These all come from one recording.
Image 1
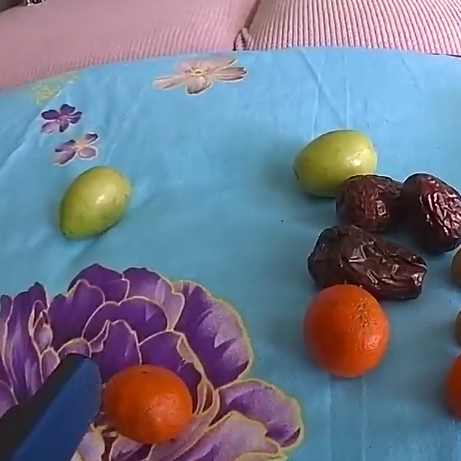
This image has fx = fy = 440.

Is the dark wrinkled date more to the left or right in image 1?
right
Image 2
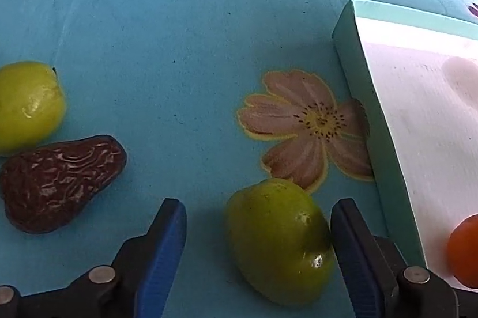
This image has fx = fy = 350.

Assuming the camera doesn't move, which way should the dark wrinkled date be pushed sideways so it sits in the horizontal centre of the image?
right
